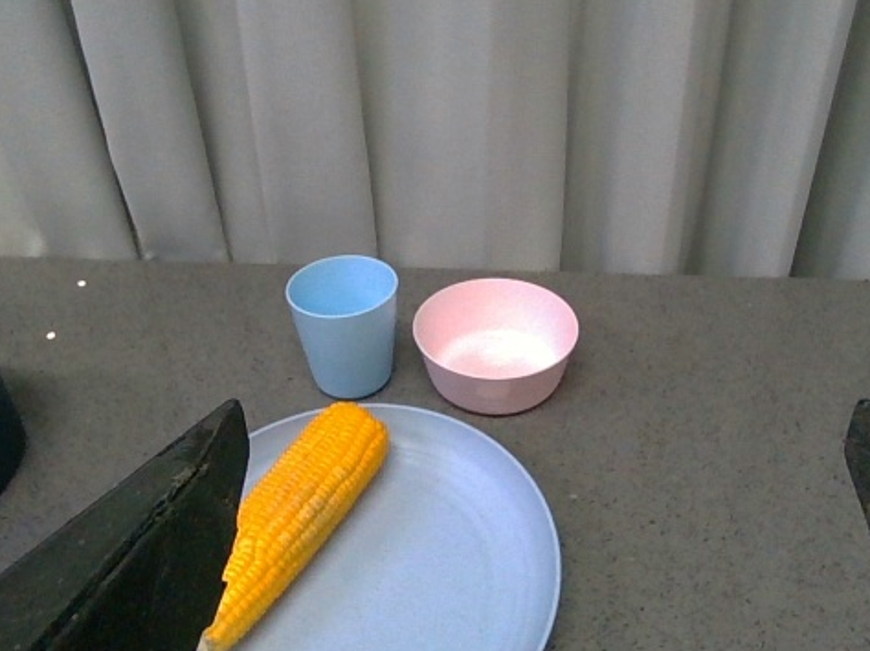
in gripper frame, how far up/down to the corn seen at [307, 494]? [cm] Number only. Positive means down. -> 23.7
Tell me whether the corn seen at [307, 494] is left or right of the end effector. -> left
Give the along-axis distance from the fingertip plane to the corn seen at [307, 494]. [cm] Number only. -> 19.7
